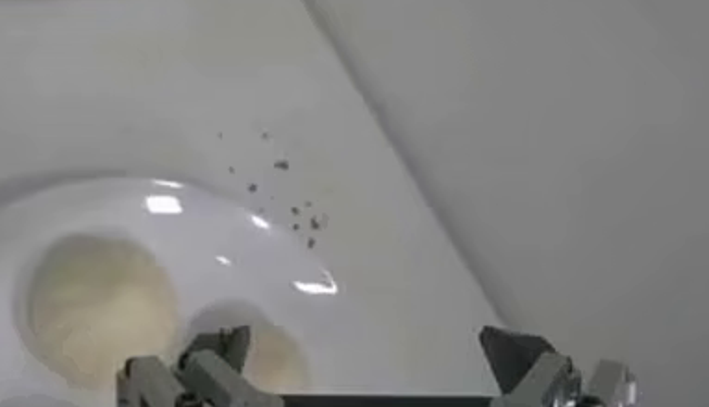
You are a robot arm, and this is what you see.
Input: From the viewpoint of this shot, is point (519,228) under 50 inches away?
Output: yes
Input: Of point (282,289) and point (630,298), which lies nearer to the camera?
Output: point (282,289)
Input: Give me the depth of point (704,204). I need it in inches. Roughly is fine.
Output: 18 inches
